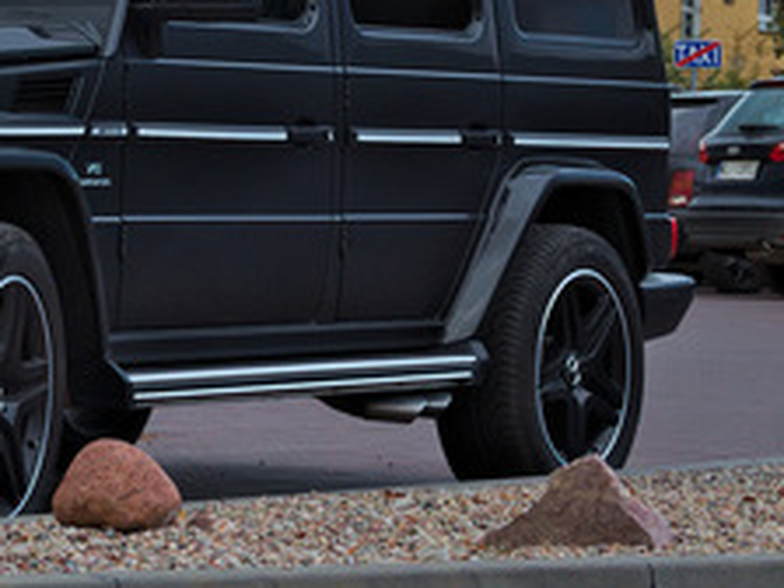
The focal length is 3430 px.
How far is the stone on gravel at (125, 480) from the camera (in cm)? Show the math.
Opposite edges: (51, 501), (183, 501)
Actual size ~ 32.9 cm
Size in the image = 183 - 51 = 132 px
Distance = focal length * actual size / size in the image = 3430 * 32.9 / 132 = 854.9 cm
